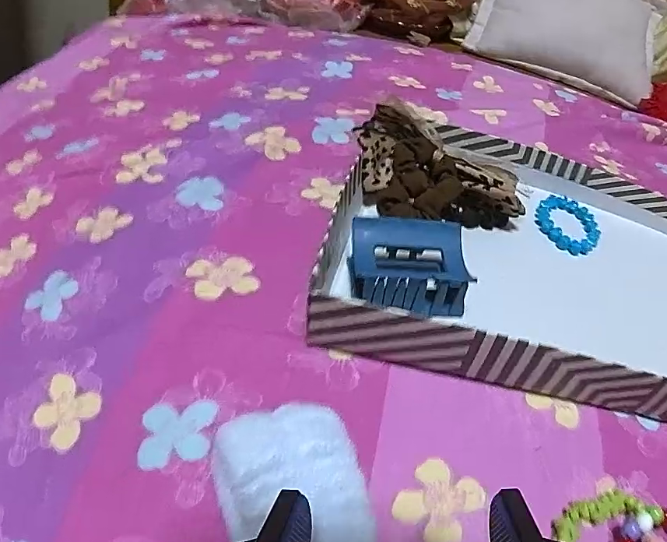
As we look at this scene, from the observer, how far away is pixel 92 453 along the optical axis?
19.1 centimetres

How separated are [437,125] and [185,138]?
217mm

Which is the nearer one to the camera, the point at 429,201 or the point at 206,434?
the point at 206,434

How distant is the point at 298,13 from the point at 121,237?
705 millimetres

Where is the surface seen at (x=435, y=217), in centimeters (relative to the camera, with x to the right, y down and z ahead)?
(6.3, -3.5, 29.6)

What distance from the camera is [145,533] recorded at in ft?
0.543

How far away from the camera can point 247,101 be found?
48.3cm

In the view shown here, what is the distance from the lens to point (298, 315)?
0.260m

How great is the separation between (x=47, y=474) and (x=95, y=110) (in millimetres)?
422

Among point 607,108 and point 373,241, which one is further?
point 607,108

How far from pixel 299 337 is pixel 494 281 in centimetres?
13.0

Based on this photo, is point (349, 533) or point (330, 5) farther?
point (330, 5)

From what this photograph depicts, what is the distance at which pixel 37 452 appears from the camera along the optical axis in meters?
0.188

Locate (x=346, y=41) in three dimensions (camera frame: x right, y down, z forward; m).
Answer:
(0.009, -0.367, 0.701)

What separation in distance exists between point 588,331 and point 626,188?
0.177 metres

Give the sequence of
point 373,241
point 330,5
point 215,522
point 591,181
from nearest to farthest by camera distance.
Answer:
1. point 215,522
2. point 373,241
3. point 591,181
4. point 330,5

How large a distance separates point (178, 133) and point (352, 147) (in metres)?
0.161

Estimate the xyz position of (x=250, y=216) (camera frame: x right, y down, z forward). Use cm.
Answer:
(-5.7, -3.9, 32.6)

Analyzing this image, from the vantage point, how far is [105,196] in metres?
0.342

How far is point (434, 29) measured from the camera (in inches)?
34.52

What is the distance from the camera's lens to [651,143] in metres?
0.546

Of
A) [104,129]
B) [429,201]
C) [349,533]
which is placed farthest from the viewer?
[104,129]

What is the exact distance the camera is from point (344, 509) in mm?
146
